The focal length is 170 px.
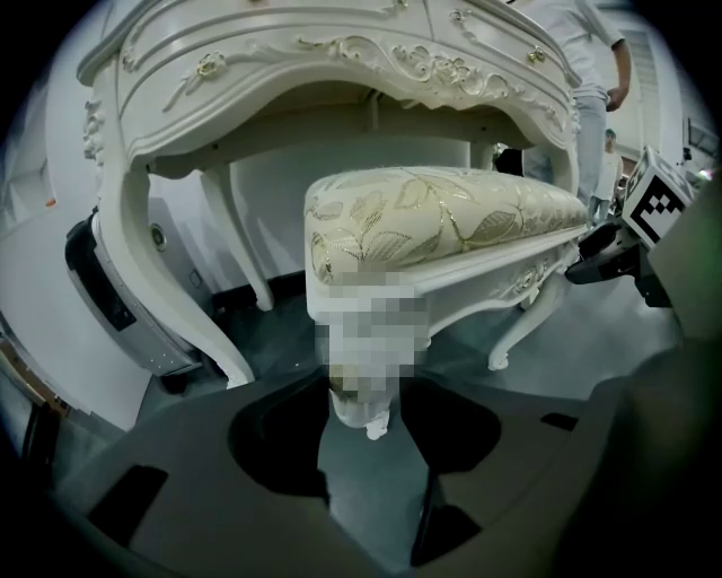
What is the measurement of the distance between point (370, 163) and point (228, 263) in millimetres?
632

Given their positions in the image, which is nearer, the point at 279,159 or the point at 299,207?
the point at 279,159

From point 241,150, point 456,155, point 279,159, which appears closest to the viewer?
point 241,150

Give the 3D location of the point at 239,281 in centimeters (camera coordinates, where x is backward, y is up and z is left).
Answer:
(-60.3, 1.8, 50.5)

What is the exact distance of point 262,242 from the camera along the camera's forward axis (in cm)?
55.3

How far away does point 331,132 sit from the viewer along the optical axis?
39.0cm

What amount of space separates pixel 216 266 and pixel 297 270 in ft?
1.091

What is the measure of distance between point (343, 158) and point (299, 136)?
0.153 m

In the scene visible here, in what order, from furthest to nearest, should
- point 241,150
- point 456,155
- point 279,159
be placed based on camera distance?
1. point 456,155
2. point 279,159
3. point 241,150

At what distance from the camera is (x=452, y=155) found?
20.22 inches

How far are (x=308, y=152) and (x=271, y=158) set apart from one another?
116 millimetres

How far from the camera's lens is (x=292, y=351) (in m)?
0.477

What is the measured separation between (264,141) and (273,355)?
0.603 meters

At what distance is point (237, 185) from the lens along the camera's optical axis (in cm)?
42.4

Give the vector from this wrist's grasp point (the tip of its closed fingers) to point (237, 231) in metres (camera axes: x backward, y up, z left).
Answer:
(-0.321, 0.217, 0.388)

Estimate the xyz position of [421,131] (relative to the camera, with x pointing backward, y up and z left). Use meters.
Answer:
(-0.435, 0.516, -0.191)

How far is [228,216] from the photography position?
39.5 centimetres

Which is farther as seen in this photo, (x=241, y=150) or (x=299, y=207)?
(x=299, y=207)

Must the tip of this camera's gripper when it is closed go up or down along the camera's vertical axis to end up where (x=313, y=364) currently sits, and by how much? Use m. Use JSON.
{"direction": "down", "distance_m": 0.166}

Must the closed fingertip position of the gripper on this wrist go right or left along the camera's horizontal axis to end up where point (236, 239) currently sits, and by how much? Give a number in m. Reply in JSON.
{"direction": "left", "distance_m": 0.394}

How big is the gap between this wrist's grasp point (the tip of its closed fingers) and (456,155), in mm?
776

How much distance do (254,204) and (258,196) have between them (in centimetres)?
3.1

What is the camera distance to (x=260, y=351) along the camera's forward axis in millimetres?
478

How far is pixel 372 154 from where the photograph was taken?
0.471 m

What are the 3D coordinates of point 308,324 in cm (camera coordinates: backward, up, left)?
(-55.5, -13.1, 18.8)

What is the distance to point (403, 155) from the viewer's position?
49.1 cm

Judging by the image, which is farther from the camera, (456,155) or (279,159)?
(456,155)
